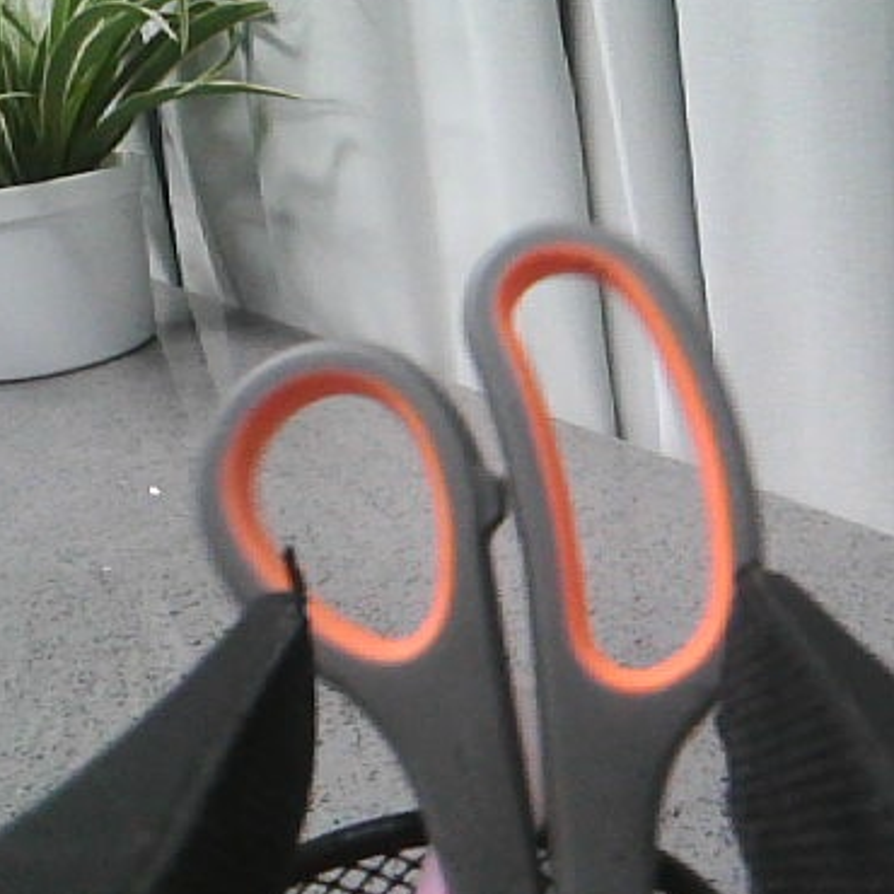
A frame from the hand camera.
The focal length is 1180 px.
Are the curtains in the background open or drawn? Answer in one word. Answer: Drawn
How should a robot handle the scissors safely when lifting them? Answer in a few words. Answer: Grip the handles, keep blades down
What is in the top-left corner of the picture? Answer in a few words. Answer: A green plant in a white pot
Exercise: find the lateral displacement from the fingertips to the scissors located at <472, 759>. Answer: Left by 0.006 meters.
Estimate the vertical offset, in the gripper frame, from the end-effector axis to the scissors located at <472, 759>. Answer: Down by 0.007 meters.
